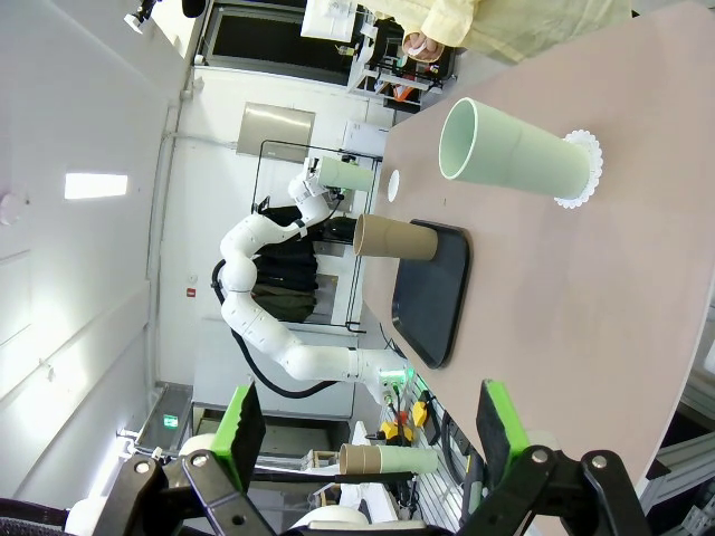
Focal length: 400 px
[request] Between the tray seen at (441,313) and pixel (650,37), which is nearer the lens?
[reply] Pixel (650,37) is closest.
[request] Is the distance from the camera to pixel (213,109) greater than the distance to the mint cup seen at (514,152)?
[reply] Yep
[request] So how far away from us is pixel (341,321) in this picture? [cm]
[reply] Approximately 487.2 centimeters.
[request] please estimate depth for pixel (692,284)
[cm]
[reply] 25.7 centimeters from the camera.
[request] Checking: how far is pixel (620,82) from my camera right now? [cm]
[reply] Estimated at 33.8 centimeters.
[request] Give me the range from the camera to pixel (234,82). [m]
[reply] Roughly 4.071 meters.
